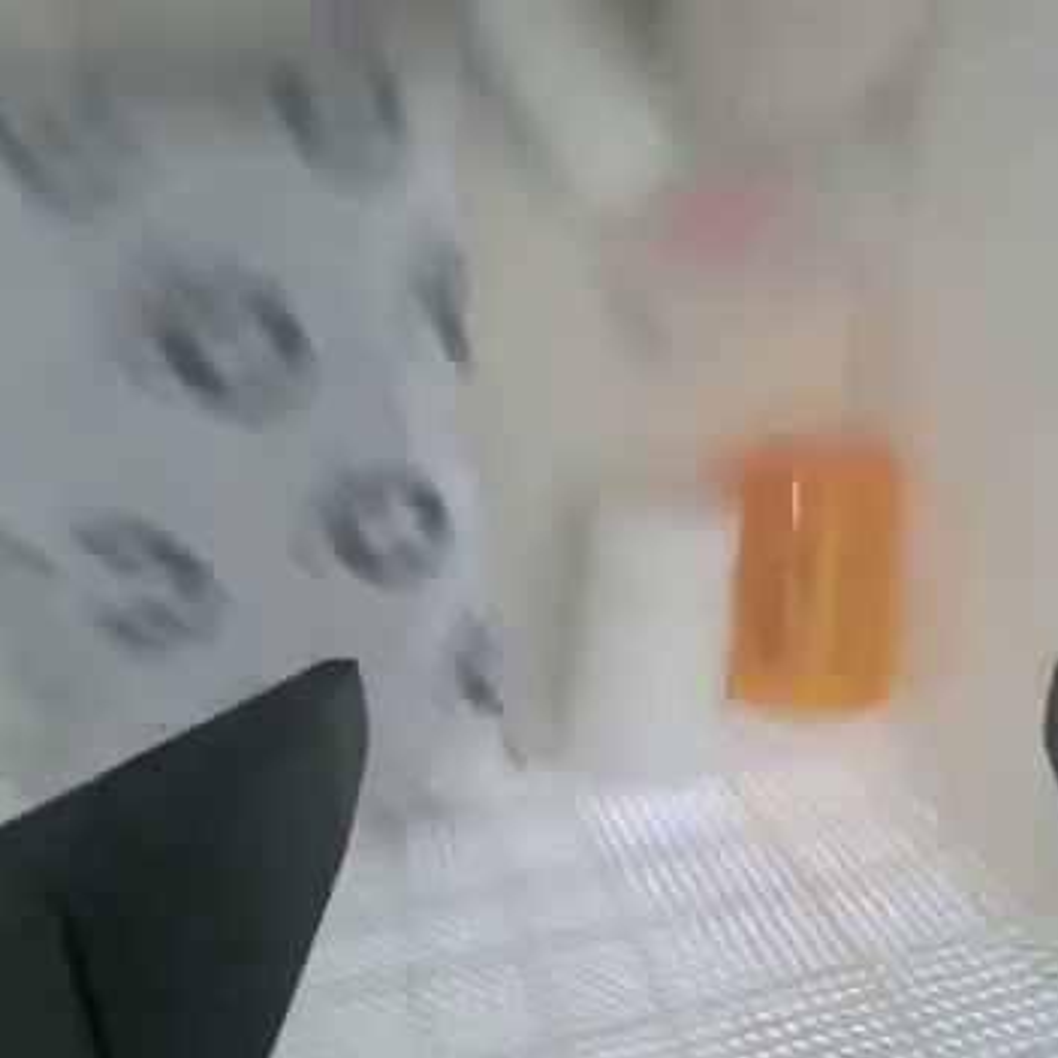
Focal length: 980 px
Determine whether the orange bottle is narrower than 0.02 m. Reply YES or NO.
NO
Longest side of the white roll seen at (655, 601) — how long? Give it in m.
roughly 0.068 m
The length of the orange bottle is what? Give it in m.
roughly 0.068 m
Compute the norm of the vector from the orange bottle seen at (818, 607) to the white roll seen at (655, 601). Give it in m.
roughly 0.039 m
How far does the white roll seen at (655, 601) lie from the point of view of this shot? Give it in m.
roughly 0.231 m
